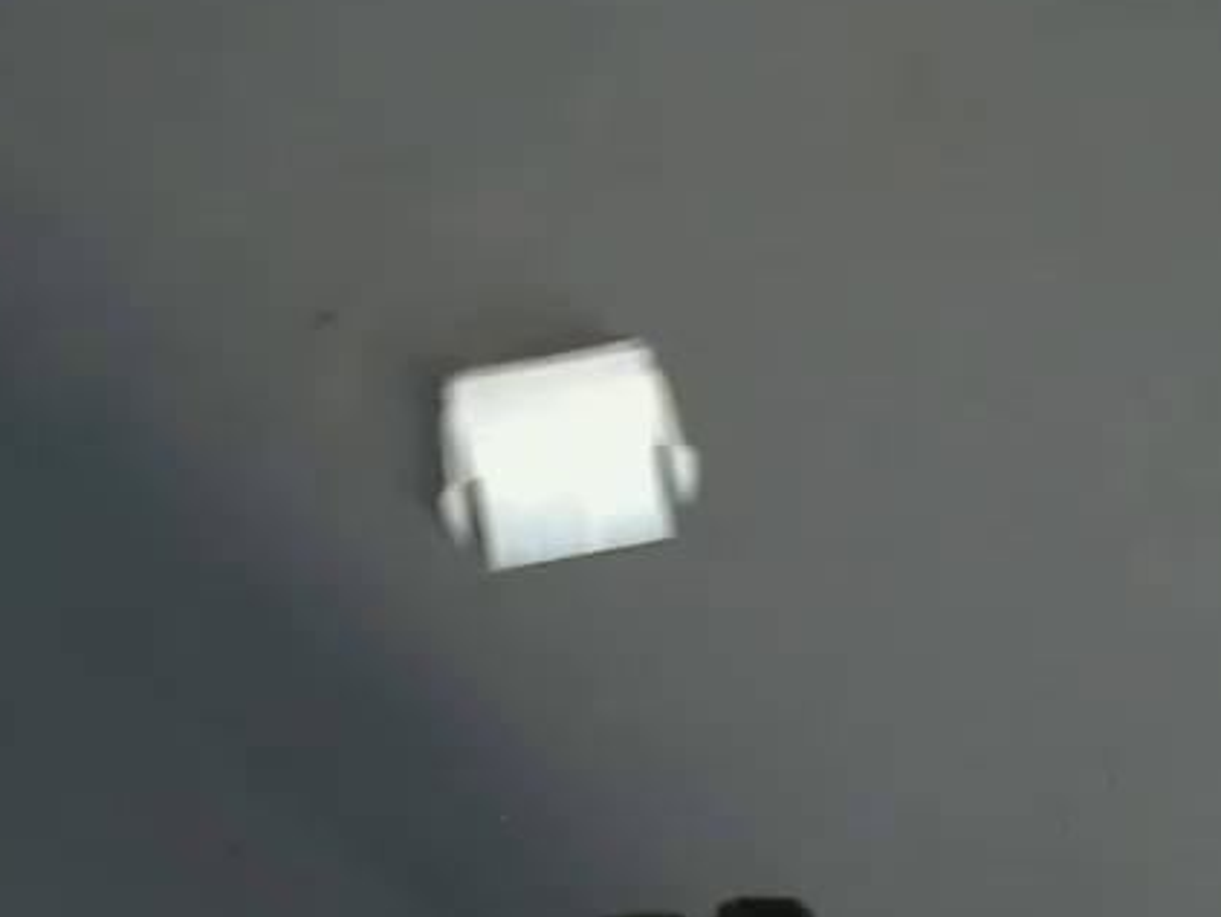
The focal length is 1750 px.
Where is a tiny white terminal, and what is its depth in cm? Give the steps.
Location: (562, 455)
Edges: (441, 477), (683, 434)
Apparent span = √((683 - 441)² + (477 - 434)²) = 246 px
Actual span ≈ 3.0 cm
Distance from the camera = focal length × actual span / apparent span = 1750 × 3.0 / 246 = 21.3 cm
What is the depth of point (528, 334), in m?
0.219
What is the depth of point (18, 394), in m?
0.213
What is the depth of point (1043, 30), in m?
0.219
